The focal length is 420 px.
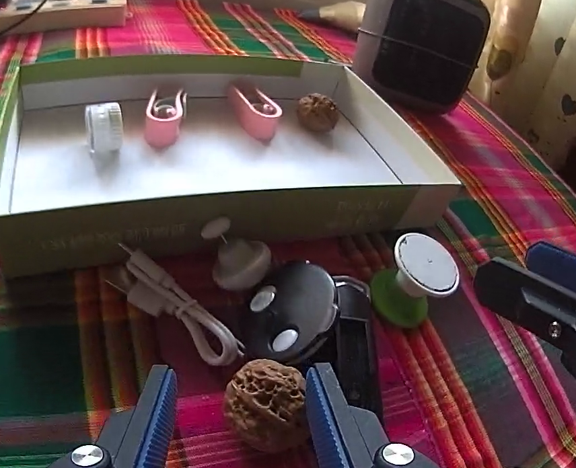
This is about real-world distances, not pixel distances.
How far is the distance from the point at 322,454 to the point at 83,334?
102mm

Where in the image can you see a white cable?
[173,304]

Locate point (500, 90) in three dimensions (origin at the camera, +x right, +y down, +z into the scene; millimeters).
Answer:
(312, -212, 524)

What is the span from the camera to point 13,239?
13.2cm

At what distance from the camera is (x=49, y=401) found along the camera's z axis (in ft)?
0.39

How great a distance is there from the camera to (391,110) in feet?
0.89

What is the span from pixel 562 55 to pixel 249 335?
0.94 m

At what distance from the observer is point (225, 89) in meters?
0.28

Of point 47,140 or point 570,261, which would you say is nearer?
point 570,261

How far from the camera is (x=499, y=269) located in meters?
0.13

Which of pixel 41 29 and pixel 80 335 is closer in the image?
pixel 80 335

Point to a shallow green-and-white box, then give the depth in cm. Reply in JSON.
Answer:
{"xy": [200, 210], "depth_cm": 16.1}

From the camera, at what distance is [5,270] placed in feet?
0.46

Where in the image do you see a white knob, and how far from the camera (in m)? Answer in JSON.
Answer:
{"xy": [240, 261], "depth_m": 0.165}

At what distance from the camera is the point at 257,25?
465mm

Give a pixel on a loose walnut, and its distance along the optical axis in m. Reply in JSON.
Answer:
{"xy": [265, 405], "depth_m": 0.120}

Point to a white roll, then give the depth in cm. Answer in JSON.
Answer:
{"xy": [103, 128], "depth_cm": 19.7}

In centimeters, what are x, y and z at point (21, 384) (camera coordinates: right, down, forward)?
(-9.4, 5.3, 11.9)

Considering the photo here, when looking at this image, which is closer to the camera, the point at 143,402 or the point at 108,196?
the point at 143,402

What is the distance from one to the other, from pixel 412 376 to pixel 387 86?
0.903 ft

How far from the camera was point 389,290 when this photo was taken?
0.19 metres

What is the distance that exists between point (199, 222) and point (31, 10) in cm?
35.1
